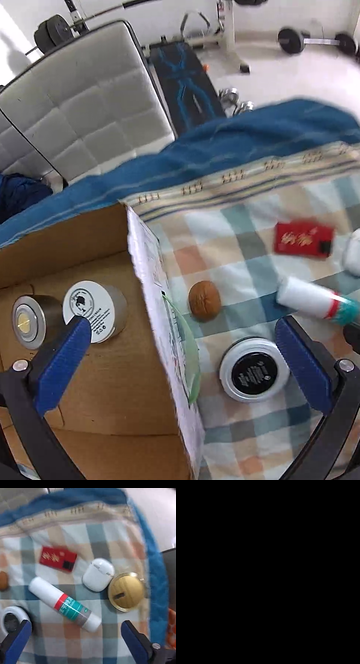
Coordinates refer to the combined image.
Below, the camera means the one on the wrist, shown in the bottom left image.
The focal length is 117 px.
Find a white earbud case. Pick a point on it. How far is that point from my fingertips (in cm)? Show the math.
Where the fingertips would meet: at (76, 620), depth ≈ 12.9 cm
White earbud case: at (99, 574), depth ≈ 17.7 cm
Forward = object depth - fingertip depth = 17.7 - 12.9 = 4.8 cm
Right of the fingertips ≈ 3.5 cm
Down from the fingertips ≈ -5.7 cm
Straight-line distance = √(forward² + right² + down²) = √(4.8² + 3.5² + (-5.7)²) = 8.2 cm
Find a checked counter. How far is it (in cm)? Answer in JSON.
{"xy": [77, 658], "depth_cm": 19.6}
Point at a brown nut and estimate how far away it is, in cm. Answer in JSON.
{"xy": [2, 580], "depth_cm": 20.8}
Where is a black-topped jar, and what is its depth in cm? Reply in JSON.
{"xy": [14, 619], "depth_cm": 19.2}
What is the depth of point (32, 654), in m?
0.204
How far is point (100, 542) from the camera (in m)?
0.177
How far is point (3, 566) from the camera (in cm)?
21.4
